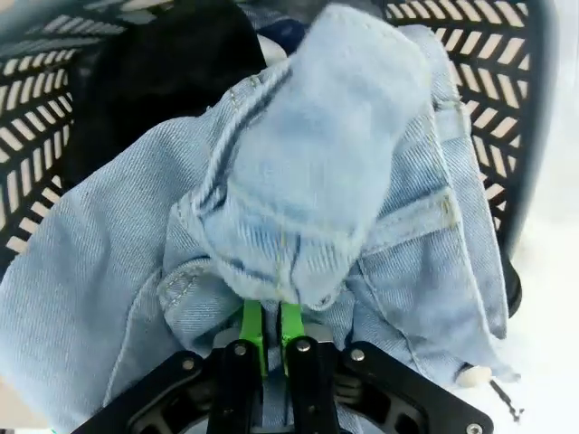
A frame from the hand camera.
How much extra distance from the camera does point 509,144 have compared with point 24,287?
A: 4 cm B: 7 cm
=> A
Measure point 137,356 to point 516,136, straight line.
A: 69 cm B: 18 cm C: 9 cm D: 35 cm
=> B
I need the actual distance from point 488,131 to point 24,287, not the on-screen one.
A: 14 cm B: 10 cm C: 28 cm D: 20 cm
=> D
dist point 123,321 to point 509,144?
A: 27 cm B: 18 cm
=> B
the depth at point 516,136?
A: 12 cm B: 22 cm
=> A
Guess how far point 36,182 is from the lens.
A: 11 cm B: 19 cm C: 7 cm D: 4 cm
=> A
